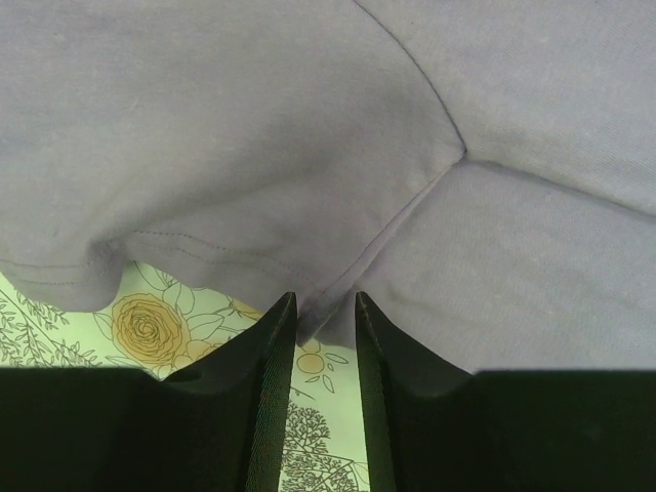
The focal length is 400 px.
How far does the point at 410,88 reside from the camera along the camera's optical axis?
0.438ft

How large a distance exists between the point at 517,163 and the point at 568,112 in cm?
2.3

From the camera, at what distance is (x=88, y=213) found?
159mm

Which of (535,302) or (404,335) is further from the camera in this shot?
(535,302)

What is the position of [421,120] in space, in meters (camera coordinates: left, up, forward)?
(-0.032, 0.045, 0.138)

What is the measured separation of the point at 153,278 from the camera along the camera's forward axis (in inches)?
7.23

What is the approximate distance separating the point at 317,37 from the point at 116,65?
7.7 centimetres

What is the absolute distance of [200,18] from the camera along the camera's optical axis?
0.14 metres

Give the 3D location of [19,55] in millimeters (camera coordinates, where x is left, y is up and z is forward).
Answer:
(117, 74, 151)

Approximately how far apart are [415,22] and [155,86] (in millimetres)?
95

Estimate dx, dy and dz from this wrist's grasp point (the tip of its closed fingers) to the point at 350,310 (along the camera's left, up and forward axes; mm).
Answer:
(-11, -6, 24)

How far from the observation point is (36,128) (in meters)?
0.16

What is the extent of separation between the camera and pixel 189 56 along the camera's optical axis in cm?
14.3

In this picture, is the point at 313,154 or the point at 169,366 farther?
the point at 169,366

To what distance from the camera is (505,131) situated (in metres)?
0.14

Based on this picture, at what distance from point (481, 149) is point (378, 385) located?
0.10 m

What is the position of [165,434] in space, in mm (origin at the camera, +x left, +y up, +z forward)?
(17, -19, 41)

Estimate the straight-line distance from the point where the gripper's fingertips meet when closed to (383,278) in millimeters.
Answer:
30

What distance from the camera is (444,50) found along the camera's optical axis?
5.09 inches

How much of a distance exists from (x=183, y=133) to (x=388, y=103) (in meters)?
0.07

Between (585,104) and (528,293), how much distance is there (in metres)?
0.07

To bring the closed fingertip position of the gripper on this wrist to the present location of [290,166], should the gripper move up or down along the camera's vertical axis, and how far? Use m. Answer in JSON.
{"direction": "up", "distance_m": 0.049}

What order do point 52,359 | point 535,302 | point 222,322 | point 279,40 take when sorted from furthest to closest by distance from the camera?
point 52,359 > point 222,322 > point 535,302 > point 279,40

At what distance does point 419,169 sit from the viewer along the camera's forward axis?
0.462 feet

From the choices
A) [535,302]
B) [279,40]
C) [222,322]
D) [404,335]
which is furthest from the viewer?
[222,322]

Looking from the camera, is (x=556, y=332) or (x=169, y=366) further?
(x=169, y=366)

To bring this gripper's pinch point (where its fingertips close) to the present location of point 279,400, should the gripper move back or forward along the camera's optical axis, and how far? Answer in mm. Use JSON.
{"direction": "back", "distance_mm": 48}
